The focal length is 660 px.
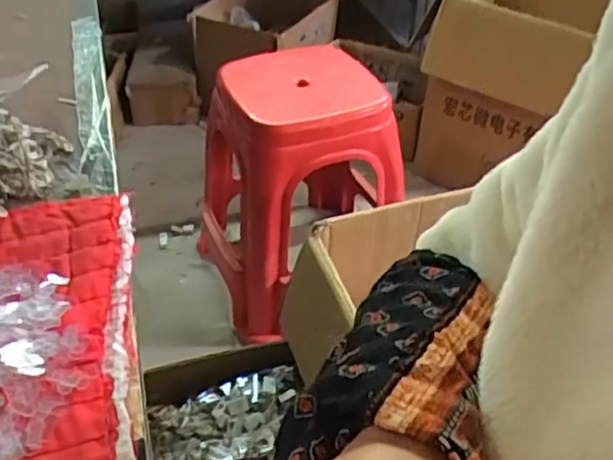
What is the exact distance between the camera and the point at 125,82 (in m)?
2.03

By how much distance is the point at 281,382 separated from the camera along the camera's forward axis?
95.4cm

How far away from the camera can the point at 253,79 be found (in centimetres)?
120.9

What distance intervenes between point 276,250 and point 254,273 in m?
0.08

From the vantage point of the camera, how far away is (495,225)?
336 millimetres

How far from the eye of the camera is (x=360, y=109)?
3.860ft

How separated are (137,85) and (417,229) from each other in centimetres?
138.9

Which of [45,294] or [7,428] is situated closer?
[7,428]

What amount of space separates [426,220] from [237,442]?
1.273ft

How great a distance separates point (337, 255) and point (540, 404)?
631 millimetres

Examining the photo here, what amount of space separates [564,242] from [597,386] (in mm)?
53

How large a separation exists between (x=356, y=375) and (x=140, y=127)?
182.1 cm

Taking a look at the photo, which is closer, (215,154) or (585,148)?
(585,148)

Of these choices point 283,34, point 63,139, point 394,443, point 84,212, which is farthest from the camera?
point 283,34

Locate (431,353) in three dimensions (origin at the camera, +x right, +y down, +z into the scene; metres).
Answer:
(0.051, 0.050, 0.269)

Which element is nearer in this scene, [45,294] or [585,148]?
[585,148]

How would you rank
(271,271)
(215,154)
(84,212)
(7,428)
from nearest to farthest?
(7,428) → (84,212) → (271,271) → (215,154)

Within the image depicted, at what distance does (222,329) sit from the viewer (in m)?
1.40

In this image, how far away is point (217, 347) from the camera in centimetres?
138.0

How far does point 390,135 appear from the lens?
1.22 m

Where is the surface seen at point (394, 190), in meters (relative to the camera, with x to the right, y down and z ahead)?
(0.167, -0.076, 1.254)

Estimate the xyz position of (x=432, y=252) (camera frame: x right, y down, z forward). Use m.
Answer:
(0.072, 0.013, 0.375)

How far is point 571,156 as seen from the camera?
0.785 ft
